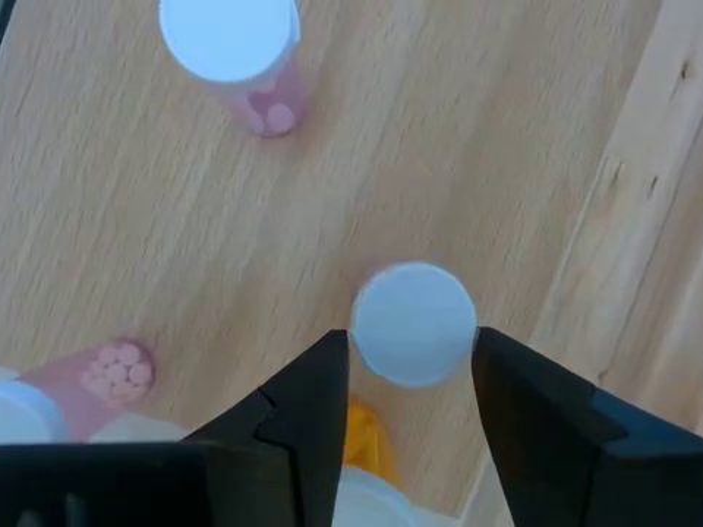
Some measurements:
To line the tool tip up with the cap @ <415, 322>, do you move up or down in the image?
Up.
